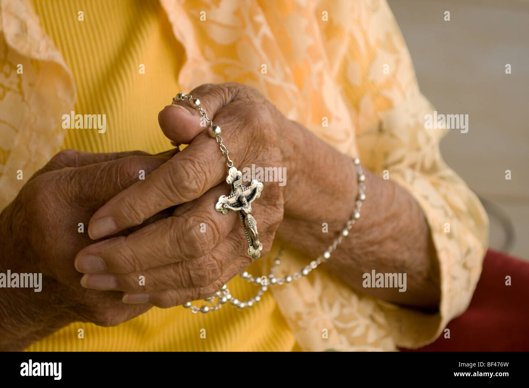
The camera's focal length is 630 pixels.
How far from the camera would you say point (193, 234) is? 288 millimeters
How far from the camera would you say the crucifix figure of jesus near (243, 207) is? 301 millimeters
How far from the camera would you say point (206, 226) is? 292 millimeters
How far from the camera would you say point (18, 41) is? 332 millimeters
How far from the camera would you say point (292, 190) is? 355 millimeters
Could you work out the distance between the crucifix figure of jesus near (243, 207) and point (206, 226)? 21 millimeters
